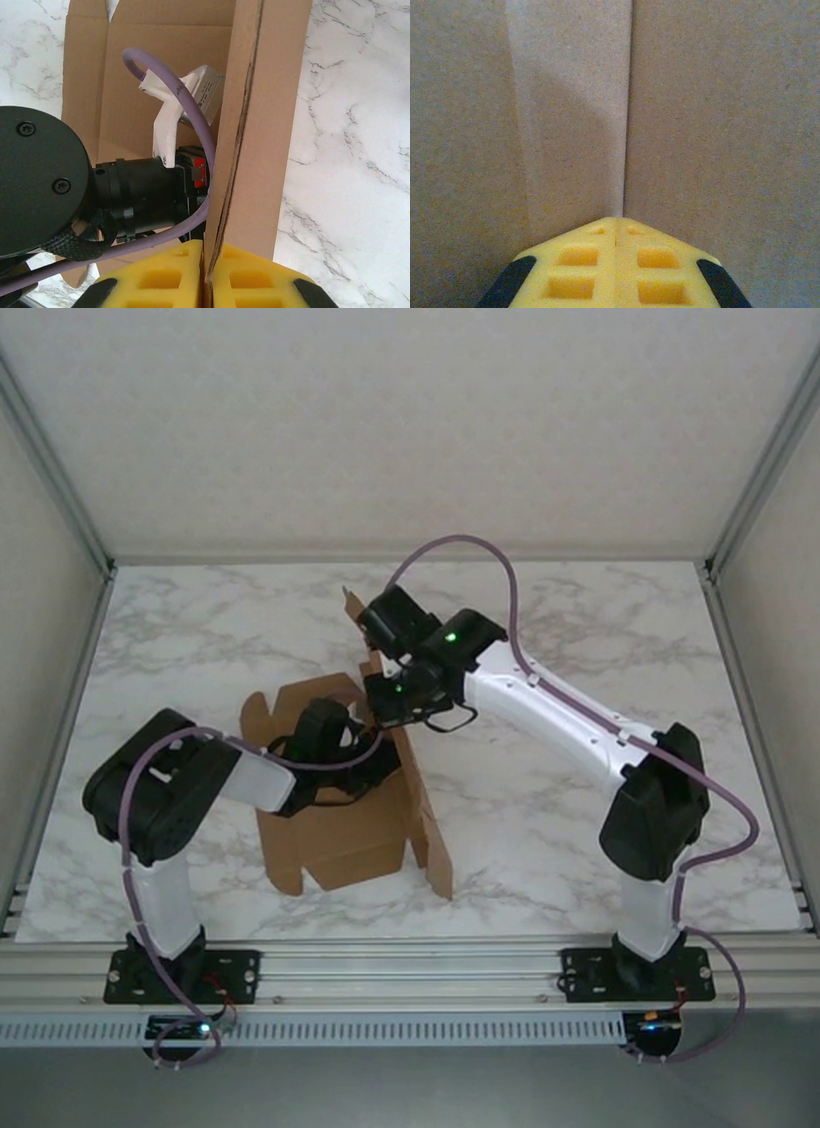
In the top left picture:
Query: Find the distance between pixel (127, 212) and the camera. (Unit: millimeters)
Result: Maybe 166 millimeters.
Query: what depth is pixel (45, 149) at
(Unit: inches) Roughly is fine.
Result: Looks like 4 inches.
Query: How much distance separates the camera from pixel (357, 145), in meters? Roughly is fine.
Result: 0.23 meters or so.
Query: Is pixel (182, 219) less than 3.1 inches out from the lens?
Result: no
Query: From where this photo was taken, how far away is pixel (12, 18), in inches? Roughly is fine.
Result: Roughly 12 inches from the viewpoint.
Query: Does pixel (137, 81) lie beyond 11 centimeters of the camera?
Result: yes
